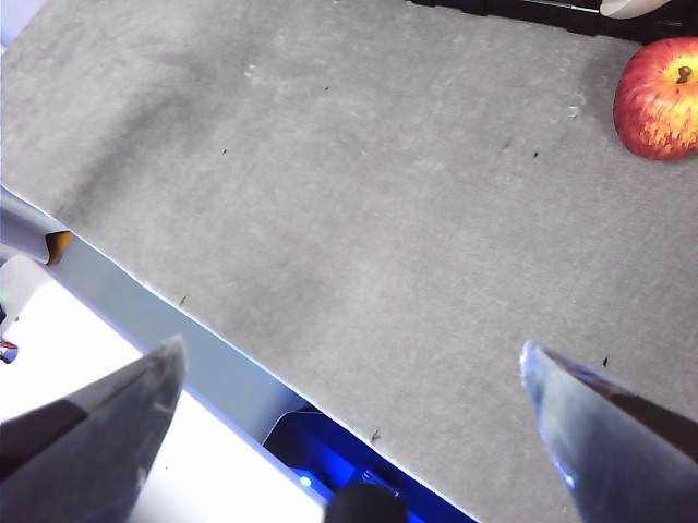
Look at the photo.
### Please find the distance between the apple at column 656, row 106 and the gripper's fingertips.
approximately 0.287 m

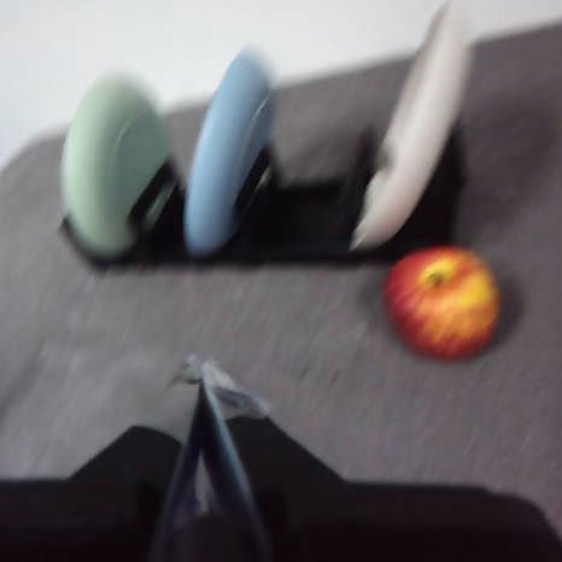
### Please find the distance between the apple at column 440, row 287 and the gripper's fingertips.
approximately 0.273 m

